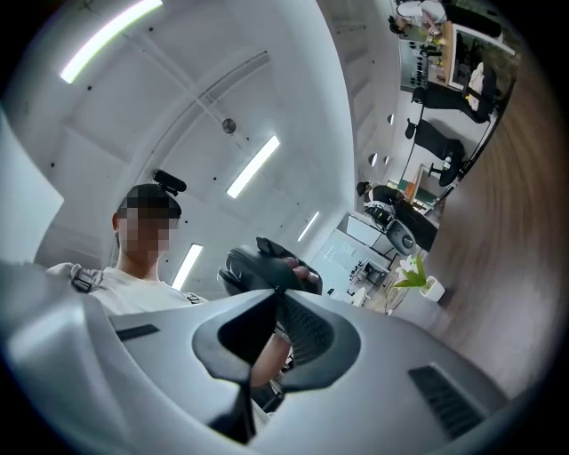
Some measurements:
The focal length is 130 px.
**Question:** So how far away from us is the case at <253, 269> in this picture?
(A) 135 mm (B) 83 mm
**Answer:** A

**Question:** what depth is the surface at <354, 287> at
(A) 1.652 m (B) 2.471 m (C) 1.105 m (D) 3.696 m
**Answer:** D

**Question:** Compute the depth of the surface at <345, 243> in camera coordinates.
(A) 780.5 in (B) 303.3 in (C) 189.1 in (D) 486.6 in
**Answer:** C

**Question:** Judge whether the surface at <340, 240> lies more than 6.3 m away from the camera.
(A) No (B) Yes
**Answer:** A

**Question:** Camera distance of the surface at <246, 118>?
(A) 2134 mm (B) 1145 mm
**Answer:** A

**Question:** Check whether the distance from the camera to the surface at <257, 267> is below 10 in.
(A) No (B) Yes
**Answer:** B

